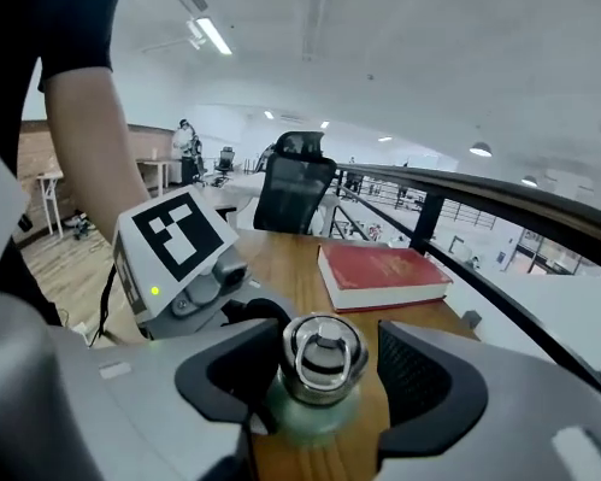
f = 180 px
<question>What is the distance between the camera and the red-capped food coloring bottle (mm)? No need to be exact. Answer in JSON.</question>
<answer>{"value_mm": null}</answer>
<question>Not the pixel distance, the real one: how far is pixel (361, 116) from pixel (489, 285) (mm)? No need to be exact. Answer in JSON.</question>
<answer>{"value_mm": 4307}</answer>
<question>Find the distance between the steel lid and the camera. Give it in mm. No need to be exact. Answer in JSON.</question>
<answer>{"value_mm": 72}</answer>
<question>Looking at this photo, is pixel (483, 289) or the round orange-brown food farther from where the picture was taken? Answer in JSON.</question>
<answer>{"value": null}</answer>
